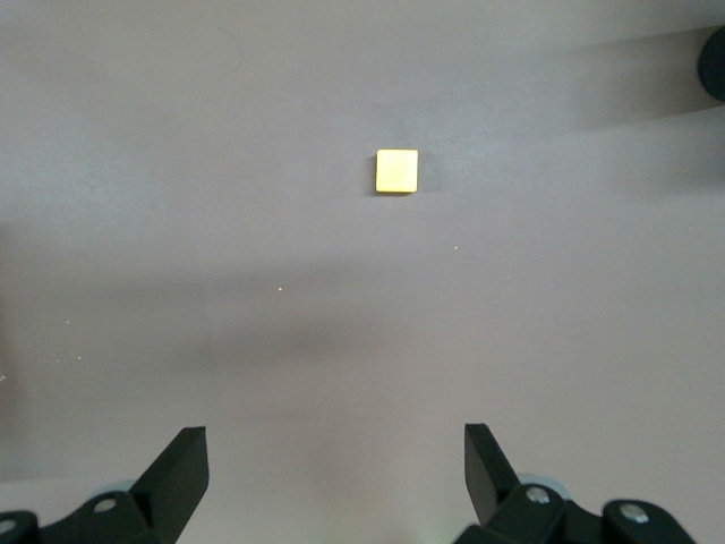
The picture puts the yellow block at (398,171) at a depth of 53.5 centimetres.
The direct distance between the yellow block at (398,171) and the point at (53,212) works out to 47.3 centimetres.
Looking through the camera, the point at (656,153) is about 56.1 centimetres away.
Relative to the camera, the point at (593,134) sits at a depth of 56.0 centimetres.
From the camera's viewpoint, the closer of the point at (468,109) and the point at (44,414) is the point at (468,109).
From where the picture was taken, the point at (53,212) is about 59.5 centimetres away.
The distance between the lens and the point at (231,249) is 59.8 centimetres.
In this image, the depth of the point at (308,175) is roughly 58.0 centimetres.
